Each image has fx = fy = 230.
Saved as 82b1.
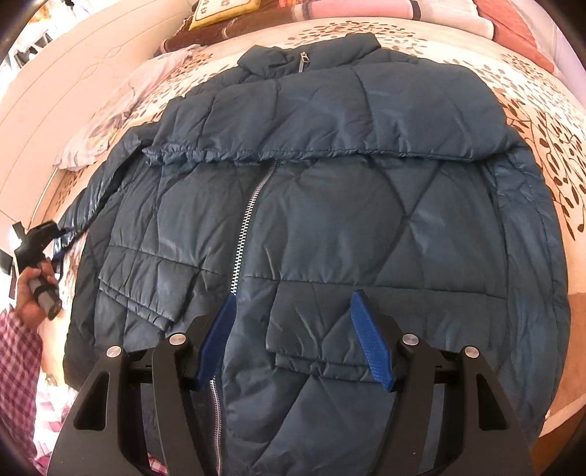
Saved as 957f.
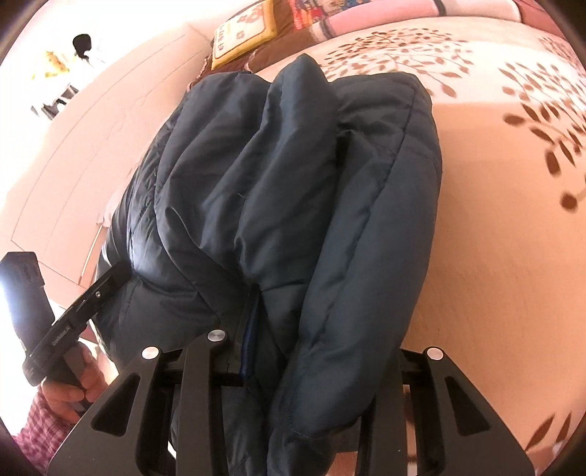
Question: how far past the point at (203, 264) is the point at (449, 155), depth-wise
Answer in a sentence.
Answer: Along the depth axis, the point at (449, 155) lies beyond the point at (203, 264) by 4.6 cm.

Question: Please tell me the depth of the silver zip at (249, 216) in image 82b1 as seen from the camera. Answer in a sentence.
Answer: The silver zip at (249, 216) in image 82b1 sits 17.5 cm from the camera.

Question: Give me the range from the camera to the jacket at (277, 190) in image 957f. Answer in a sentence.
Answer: The jacket at (277, 190) in image 957f has a depth from the camera of 8.6 cm.

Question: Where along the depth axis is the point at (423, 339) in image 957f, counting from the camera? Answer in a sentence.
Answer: The distance from the camera to the point at (423, 339) in image 957f is 11.1 cm.

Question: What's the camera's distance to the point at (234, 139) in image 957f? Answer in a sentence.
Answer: The point at (234, 139) in image 957f sits 11.2 cm from the camera.

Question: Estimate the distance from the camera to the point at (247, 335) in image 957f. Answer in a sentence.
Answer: The camera sees the point at (247, 335) in image 957f at a depth of 7.6 cm.

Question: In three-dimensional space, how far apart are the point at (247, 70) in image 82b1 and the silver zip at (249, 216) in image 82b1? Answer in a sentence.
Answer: In the real scene, the point at (247, 70) in image 82b1 and the silver zip at (249, 216) in image 82b1 are separated by 31.1 cm, point to point.

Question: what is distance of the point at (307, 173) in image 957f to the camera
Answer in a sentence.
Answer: The depth of the point at (307, 173) in image 957f is 8.7 cm.

